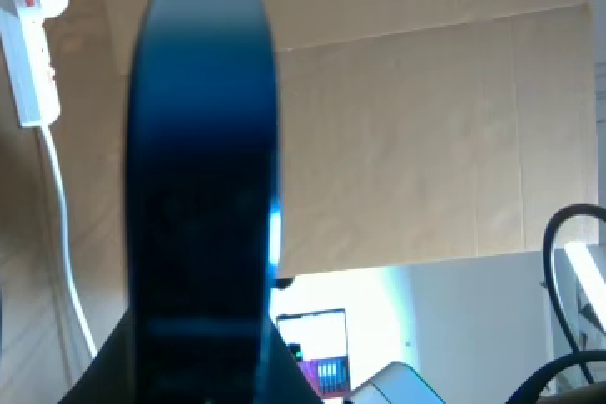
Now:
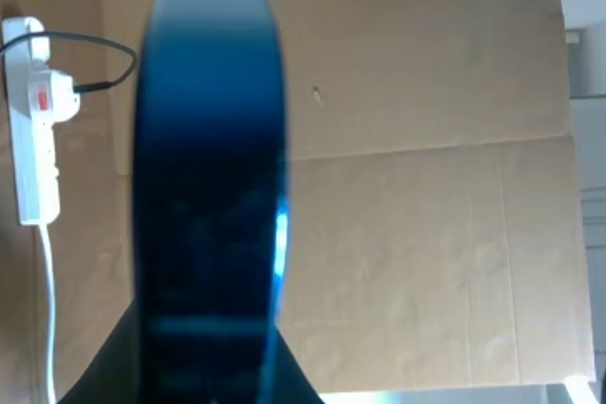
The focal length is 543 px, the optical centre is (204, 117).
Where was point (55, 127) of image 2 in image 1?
[46, 25]
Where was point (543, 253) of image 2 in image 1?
[553, 126]
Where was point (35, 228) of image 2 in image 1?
[37, 129]
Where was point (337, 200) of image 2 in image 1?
[343, 86]
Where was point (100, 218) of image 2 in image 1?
[105, 119]
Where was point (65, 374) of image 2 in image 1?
[84, 268]
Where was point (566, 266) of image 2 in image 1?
[576, 138]
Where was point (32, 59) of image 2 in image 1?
out of view
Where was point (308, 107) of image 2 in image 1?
out of view
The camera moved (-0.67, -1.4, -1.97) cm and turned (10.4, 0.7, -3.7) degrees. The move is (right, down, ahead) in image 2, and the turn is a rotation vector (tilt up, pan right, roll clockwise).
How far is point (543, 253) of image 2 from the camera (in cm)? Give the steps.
In image 1: (553, 126)
Lens distortion: small
Corrected for the turn = (553, 126) rotated by (-10.4, -0.7, 3.7) degrees = (547, 248)
Disparity in y = 248 − 253 = -5 px, too small to triangulate
Estimated depth ≈ 91.7 cm
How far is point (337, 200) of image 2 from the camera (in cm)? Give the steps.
In image 1: (343, 86)
Lens distortion: small
Corrected for the turn = (343, 86) rotated by (-10.4, -0.7, 3.7) degrees = (335, 194)
Disparity in y = 194 − 200 = -6 px, too small to triangulate
Estimated depth ≈ 95.9 cm
